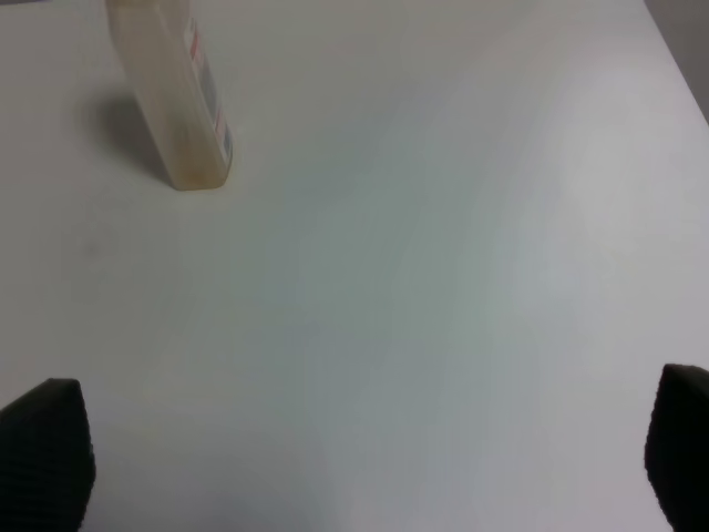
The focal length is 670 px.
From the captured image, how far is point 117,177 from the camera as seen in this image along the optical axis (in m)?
0.53

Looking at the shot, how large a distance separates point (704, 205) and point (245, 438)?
0.36 meters

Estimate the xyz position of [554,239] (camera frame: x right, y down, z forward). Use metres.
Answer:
(0.143, -0.021, 0.473)

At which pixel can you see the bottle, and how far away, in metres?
[177,99], 0.441 metres

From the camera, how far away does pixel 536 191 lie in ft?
1.65

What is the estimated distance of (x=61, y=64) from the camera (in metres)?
0.63

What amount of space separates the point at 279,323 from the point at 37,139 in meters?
0.29

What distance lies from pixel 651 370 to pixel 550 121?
232mm

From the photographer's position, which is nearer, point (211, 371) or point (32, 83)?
point (211, 371)

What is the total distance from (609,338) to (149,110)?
334 millimetres

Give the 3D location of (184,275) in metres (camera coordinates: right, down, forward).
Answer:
(-0.118, 0.004, 0.469)

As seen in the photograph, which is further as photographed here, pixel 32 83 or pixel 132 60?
pixel 32 83

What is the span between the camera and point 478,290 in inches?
17.70

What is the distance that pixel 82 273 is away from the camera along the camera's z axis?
1.556 feet

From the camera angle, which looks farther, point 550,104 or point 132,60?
point 550,104

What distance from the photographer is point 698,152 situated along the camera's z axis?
51.9 cm

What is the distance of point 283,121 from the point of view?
0.56 meters

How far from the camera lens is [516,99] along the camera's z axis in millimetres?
568
